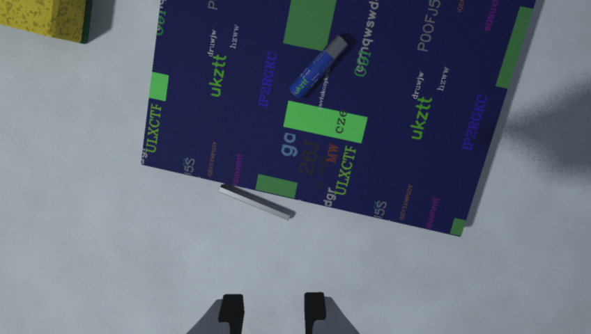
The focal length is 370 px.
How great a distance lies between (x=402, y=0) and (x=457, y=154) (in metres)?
0.102

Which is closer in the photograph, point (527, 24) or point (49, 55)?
point (527, 24)

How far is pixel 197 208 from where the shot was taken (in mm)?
280

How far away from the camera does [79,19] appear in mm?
250

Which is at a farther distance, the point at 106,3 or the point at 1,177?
the point at 1,177

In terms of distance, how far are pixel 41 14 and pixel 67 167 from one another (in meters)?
0.111

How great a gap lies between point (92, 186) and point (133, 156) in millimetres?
42

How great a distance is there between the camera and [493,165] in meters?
0.252

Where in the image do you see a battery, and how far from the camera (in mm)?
(318,66), 226 mm

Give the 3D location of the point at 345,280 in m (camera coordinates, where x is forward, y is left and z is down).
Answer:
(0.279, -0.038, 0.086)

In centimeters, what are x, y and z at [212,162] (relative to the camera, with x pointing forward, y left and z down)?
(25.5, 5.7, -0.3)

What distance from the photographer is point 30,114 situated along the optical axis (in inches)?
10.98

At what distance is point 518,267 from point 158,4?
12.33 inches

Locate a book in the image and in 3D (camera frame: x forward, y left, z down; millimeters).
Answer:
(358, 118), at (239, -41, -31)

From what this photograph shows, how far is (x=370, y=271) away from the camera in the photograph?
10.84 inches

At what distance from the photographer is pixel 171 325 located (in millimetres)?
301

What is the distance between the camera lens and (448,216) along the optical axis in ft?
0.805

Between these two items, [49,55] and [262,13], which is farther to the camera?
[49,55]

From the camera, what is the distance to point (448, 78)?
0.229m
